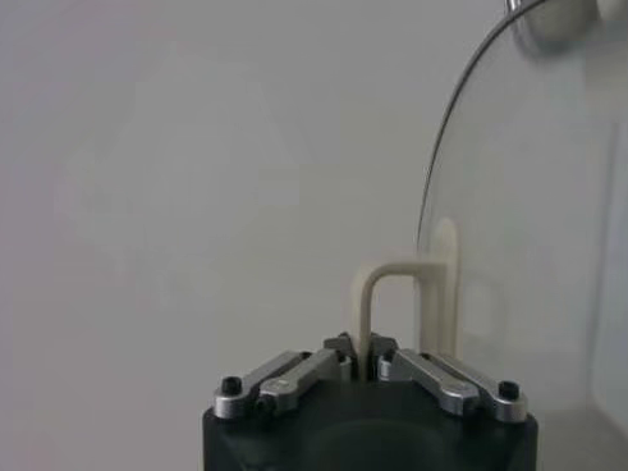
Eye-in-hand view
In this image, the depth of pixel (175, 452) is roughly 0.68 m.
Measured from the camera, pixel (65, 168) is 0.68 m away.
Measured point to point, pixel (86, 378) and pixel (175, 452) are 0.19 m apart.
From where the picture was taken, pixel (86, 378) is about 0.70 m away.
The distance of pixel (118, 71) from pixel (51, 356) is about 0.47 m.
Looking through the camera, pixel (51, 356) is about 0.71 m away.
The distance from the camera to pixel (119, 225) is 0.67 m.
